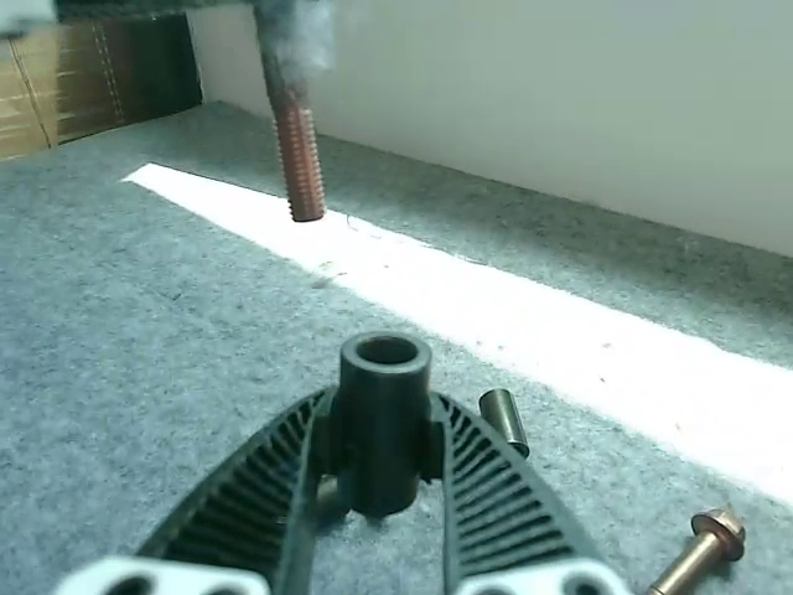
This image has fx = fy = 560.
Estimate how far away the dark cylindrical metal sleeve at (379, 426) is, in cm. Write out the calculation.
Physical size ≈ 3.8 cm
Edges: (378, 517), (382, 334)
Size in pixels = √((382 − 378)² + (517 − 334)²) = 183 px
Distance from the camera = focal length × physical size ÷ size in pixels = 560 × 3.8 ÷ 183 = 11.6 cm
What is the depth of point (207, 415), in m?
0.29
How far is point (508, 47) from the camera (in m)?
0.46
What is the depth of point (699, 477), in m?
0.25
